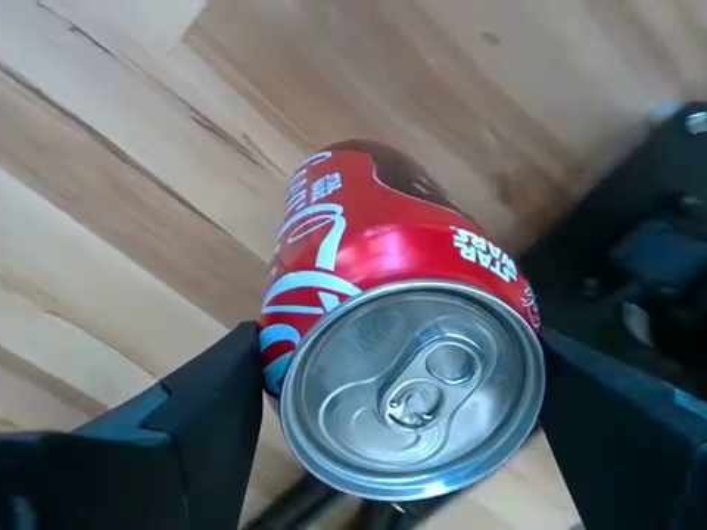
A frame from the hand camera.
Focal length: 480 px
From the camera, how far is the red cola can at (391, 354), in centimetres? Approximately 9 centimetres.
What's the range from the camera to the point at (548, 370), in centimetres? Approximately 9 centimetres.
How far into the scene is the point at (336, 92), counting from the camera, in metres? Approximately 0.21 metres.
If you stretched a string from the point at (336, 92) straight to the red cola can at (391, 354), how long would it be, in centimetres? Approximately 16 centimetres.
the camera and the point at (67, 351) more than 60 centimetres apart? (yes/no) No.
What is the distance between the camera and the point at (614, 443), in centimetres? Approximately 7 centimetres.
